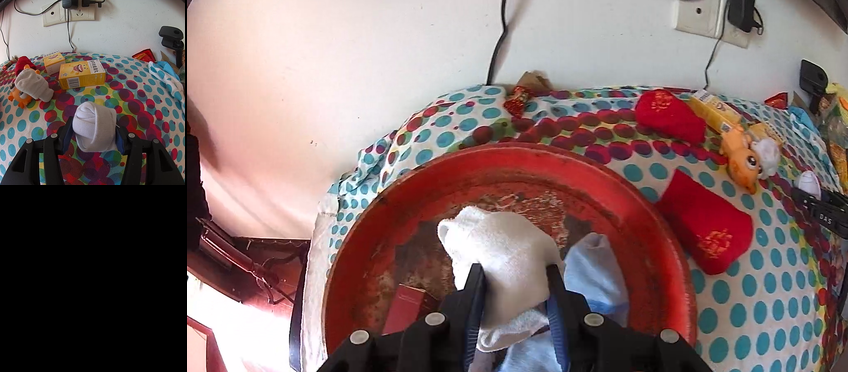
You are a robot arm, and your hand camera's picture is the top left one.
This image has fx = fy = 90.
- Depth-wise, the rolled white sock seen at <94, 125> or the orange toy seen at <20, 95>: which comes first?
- Looks like the rolled white sock.
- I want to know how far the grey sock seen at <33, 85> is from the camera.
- The depth is 11.0 centimetres.
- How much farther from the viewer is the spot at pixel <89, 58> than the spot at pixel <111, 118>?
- Close to 16.0 centimetres.
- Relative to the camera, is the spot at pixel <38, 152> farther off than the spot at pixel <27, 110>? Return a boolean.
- false
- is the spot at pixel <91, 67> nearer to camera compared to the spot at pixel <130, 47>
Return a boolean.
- true
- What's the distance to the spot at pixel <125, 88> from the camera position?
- Estimated at 16.9 centimetres.
